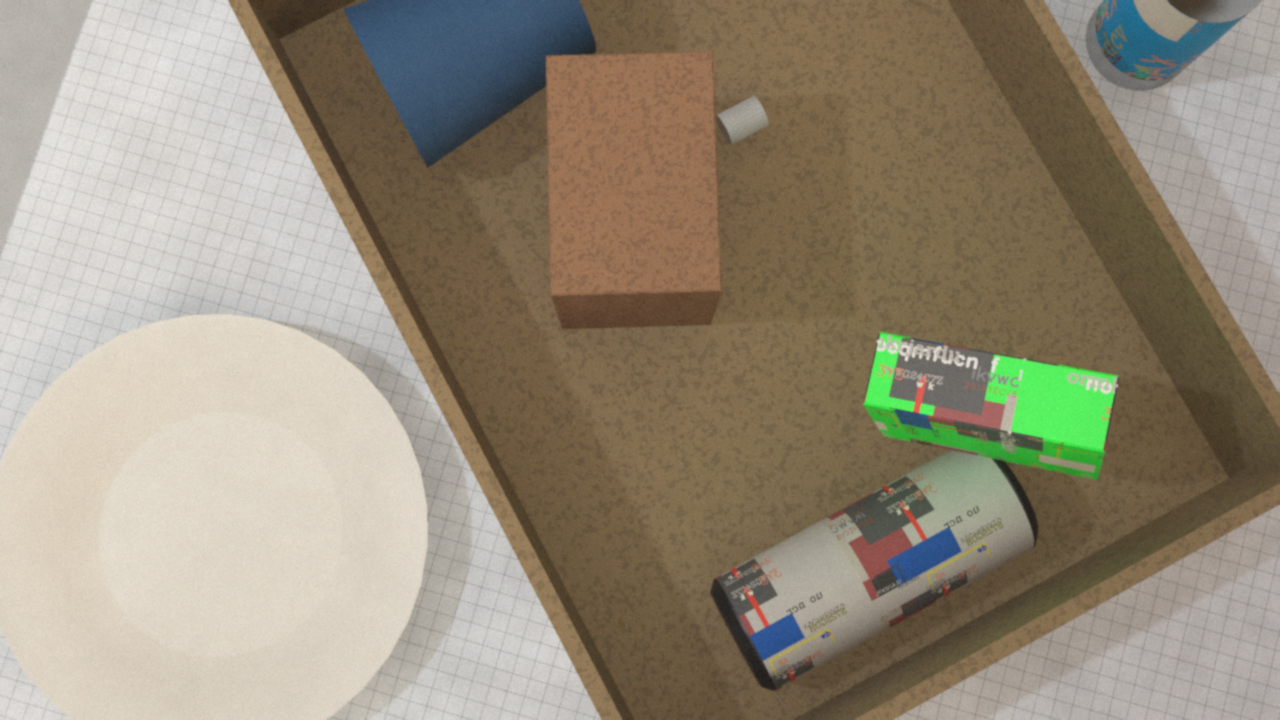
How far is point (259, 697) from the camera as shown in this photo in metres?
0.61

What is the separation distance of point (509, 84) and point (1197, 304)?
0.30 metres

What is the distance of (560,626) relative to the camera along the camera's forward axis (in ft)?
1.81

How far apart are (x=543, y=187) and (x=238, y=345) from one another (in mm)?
154

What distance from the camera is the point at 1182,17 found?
57.6cm

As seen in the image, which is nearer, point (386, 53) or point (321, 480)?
point (386, 53)

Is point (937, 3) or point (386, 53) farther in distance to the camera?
point (937, 3)

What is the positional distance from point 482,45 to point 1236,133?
1.155ft

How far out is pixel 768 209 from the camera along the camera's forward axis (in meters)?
0.65

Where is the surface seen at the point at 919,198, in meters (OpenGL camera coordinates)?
(0.129, 0.075, -0.649)

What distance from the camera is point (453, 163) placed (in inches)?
25.63

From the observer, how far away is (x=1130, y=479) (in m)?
0.63

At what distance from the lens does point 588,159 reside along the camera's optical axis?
1.840ft

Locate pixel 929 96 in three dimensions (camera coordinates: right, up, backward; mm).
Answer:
(135, 123, -656)

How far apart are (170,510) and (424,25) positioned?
24.3 cm

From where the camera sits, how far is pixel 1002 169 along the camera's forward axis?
65.1 cm
